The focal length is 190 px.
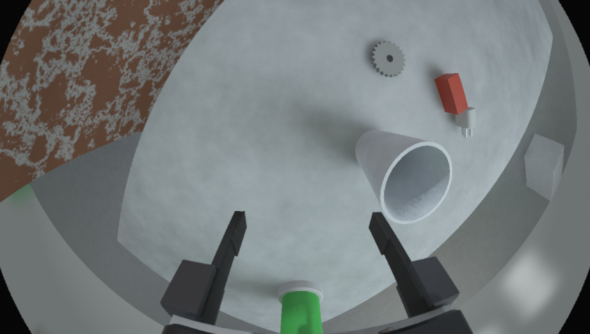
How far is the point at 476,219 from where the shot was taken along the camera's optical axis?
47.67 inches

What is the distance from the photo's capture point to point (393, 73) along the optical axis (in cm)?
19.0

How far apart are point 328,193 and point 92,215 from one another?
2519mm

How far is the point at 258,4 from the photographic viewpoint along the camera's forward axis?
0.554 feet

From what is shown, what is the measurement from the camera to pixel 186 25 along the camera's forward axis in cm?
45.4

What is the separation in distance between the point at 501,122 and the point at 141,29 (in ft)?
2.79

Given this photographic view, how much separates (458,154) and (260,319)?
567 mm

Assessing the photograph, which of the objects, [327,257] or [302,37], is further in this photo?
[327,257]

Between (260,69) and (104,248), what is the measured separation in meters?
2.87

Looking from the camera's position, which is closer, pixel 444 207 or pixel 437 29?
pixel 437 29

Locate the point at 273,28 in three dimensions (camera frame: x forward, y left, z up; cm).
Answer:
(18.1, 2.5, 15.8)

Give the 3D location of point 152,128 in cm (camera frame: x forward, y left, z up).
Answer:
(22.1, 20.4, 5.5)

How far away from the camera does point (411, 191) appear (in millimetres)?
173

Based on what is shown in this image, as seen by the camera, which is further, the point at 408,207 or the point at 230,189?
the point at 230,189

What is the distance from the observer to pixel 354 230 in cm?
27.8

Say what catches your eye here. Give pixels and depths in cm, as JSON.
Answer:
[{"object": "block", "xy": [451, 93], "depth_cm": 17.5}, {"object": "plug", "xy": [466, 121], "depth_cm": 18.6}, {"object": "gear", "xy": [382, 61], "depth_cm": 18.5}, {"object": "cup", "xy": [409, 176], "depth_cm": 18.6}]

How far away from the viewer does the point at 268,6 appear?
0.17 meters

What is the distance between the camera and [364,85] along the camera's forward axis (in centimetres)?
20.5
